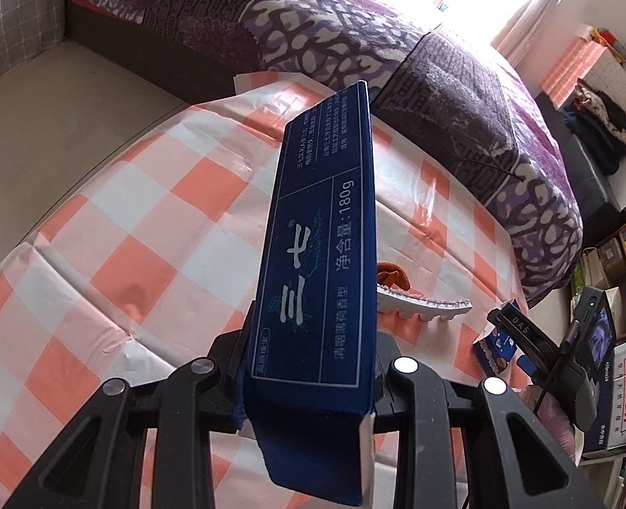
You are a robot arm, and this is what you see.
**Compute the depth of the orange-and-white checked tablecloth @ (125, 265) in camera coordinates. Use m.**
About 0.207 m.

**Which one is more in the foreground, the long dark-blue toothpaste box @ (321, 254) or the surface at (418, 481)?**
The surface at (418, 481) is in front.

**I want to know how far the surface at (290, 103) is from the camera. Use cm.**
The surface at (290, 103) sits about 35.7 cm away.

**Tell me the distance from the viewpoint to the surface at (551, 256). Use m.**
Its depth is about 0.444 m.

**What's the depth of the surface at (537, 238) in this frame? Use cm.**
44.8 cm from the camera.

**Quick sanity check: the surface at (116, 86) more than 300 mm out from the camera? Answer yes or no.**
Yes

